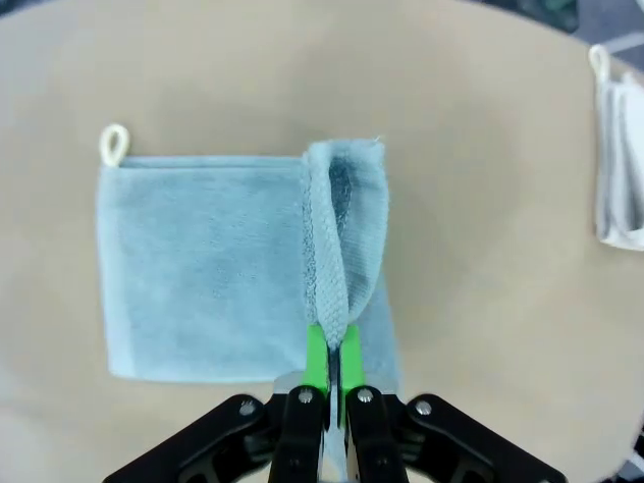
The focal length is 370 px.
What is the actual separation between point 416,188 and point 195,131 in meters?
0.17

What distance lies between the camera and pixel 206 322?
269 mm

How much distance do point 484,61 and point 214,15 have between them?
0.729ft

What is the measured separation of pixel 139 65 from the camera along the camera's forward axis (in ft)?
0.78

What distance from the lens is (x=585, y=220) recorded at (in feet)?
0.97

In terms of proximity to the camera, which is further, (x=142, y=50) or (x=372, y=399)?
(x=142, y=50)

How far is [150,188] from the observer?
0.25m

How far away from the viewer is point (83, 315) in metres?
0.26

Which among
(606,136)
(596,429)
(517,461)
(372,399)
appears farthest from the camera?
(596,429)

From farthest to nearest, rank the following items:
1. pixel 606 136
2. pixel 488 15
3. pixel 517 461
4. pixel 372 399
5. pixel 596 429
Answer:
pixel 596 429 > pixel 606 136 > pixel 488 15 > pixel 372 399 > pixel 517 461

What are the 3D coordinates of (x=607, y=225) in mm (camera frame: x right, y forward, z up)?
(292, 298, 18)

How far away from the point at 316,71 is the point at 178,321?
0.22 metres

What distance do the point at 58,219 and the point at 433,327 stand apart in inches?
12.71

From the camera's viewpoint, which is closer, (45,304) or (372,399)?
(372,399)

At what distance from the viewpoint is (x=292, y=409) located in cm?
9.4

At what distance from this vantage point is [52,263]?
9.86 inches

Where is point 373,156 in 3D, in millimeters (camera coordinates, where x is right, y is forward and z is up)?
(18, 129, 30)

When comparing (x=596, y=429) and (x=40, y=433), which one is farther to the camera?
(x=596, y=429)

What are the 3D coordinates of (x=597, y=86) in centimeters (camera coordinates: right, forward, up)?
(28.3, 28.0, 16.2)

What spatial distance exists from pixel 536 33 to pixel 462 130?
0.14 metres

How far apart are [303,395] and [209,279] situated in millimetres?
183

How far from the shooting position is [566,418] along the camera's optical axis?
333 millimetres

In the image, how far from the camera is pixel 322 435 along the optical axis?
0.285 feet
